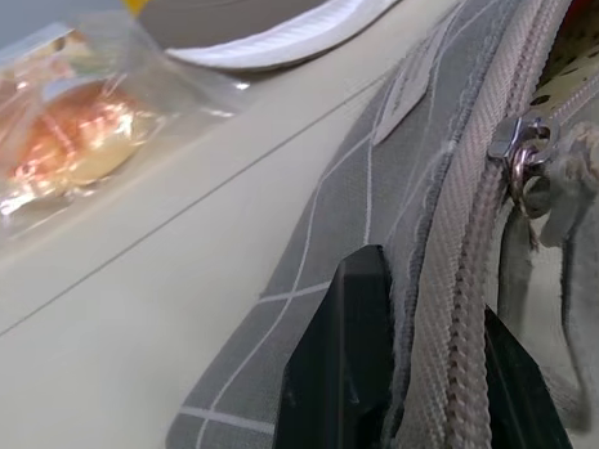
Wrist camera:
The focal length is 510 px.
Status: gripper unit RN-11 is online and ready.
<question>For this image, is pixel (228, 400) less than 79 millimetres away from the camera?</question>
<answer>Nope</answer>
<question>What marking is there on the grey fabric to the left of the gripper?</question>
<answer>The grey fabric has thin pale lines crossing over it.</answer>
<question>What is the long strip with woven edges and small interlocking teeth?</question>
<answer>A zipper</answer>
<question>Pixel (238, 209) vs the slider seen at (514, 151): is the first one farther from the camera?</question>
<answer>Yep</answer>
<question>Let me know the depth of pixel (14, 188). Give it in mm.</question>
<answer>296 millimetres</answer>
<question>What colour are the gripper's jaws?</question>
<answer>Black</answer>
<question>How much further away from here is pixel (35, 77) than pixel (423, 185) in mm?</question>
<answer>253 millimetres</answer>
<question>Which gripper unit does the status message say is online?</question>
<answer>The status message says gripper unit RN-11 is online.</answer>
